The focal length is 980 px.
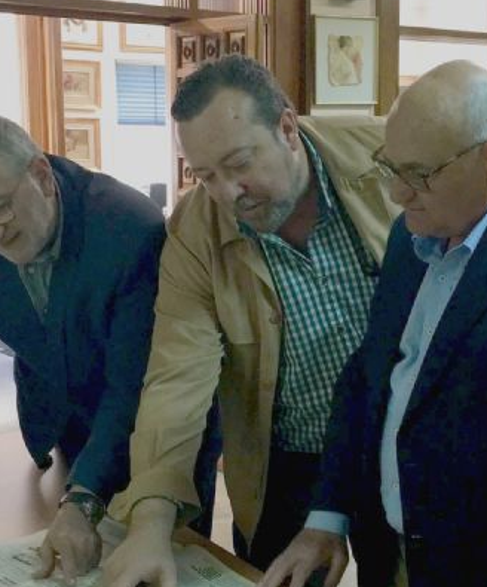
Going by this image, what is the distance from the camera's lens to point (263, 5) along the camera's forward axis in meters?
5.22

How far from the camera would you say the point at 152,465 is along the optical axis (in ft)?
5.07

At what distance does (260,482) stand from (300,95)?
151 inches

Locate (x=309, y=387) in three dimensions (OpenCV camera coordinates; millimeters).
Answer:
(121, 172, 1787)

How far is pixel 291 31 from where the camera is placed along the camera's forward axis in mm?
5268

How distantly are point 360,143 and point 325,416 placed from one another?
53 centimetres

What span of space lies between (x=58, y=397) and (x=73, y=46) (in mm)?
7060

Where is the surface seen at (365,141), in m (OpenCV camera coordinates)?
(0.24, -0.29, 1.90)

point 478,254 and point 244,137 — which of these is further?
point 244,137

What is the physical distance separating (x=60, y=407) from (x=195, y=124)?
635 mm

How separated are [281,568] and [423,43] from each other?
5342mm

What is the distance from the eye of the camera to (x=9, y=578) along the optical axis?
1.47 metres

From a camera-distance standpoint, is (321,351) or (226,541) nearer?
(321,351)

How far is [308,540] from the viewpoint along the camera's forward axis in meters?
1.45

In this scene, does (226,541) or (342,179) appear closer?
(342,179)

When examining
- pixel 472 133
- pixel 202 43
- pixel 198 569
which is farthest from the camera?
pixel 202 43

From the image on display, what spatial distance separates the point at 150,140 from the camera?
356 inches

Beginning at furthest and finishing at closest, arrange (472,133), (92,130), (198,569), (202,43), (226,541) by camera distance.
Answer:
(92,130) > (202,43) > (226,541) > (198,569) > (472,133)

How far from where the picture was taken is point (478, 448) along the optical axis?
1242 millimetres

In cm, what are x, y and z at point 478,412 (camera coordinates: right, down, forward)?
(30, 15, 123)

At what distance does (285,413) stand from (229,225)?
1.20ft

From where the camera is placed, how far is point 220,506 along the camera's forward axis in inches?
158

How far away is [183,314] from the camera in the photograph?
66.1 inches
